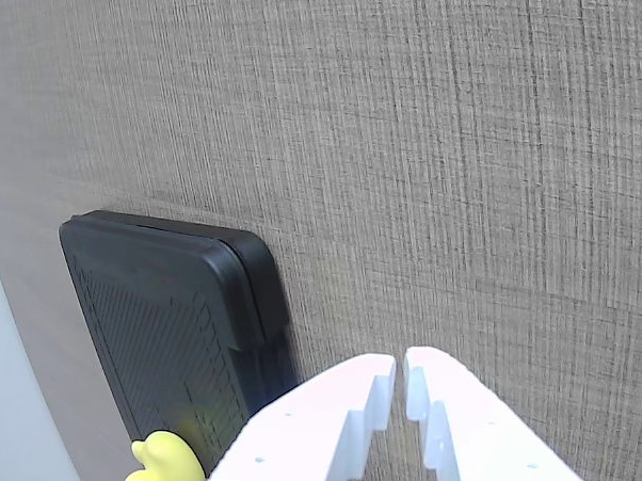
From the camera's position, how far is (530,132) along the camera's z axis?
0.296ft

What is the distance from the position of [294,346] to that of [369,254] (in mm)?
43

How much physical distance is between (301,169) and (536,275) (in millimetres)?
57

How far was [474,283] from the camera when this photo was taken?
0.360ft

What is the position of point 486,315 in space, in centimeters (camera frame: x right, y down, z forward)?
(3.2, 1.5, 11.0)

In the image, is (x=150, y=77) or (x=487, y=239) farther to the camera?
(x=150, y=77)

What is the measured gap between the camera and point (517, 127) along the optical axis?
9.1 centimetres

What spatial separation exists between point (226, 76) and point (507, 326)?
8.6 cm

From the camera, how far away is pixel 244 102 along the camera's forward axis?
13.5 cm

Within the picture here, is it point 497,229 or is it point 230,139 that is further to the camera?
point 230,139

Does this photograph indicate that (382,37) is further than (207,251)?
No

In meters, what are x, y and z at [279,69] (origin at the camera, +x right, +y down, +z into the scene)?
(-0.009, -0.037, 0.123)

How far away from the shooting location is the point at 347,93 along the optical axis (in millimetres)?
114

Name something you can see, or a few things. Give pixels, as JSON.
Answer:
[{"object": "duck", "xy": [165, 467]}]

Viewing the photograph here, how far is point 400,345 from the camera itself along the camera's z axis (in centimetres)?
12.9

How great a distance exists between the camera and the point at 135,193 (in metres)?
0.185

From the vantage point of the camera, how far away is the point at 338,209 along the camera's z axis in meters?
0.126

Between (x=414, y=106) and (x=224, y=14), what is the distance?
0.183ft
